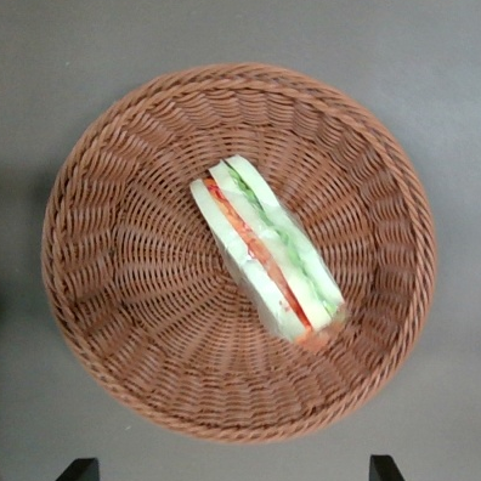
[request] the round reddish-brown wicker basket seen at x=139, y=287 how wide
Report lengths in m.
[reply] Around 0.289 m.
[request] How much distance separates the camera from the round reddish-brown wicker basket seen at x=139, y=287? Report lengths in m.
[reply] Around 0.394 m.
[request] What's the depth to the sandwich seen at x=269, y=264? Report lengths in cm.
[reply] Around 30.8 cm.
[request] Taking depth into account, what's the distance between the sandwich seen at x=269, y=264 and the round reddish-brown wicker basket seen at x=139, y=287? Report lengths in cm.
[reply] Around 14.4 cm.
